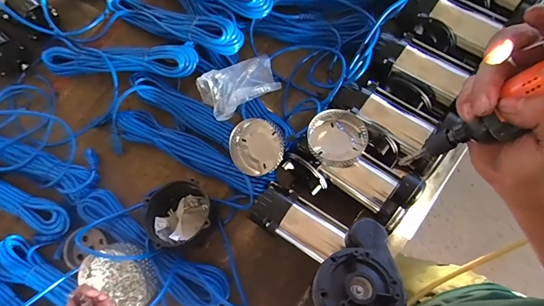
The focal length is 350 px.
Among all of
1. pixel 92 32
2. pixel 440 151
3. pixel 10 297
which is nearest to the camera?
pixel 440 151

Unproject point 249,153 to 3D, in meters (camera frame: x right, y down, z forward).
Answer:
(-0.044, 0.003, 0.693)

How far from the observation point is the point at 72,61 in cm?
82.3

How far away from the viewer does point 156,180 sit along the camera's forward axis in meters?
0.73

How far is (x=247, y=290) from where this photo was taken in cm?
66.6

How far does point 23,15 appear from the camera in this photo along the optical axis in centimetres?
84.8

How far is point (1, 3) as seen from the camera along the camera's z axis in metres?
0.84

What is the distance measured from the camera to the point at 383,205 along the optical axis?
0.59 meters

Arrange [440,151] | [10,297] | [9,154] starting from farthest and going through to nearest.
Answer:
[9,154], [10,297], [440,151]

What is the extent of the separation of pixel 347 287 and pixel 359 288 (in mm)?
18

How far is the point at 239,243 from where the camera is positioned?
70.0 cm

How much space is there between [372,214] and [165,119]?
50.9 centimetres

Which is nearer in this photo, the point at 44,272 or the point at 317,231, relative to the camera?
the point at 317,231

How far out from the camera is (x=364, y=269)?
444 millimetres

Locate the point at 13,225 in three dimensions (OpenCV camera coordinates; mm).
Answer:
(-562, 161, 770)

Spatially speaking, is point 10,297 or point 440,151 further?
point 10,297

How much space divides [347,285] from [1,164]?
2.600ft

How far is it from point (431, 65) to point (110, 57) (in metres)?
0.67

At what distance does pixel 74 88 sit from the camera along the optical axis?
859 mm

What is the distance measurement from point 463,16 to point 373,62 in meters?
0.23

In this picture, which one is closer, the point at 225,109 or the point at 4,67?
the point at 225,109

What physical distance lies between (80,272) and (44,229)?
0.13m

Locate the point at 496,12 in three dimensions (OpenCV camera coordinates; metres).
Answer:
(0.460, -0.284, 0.711)
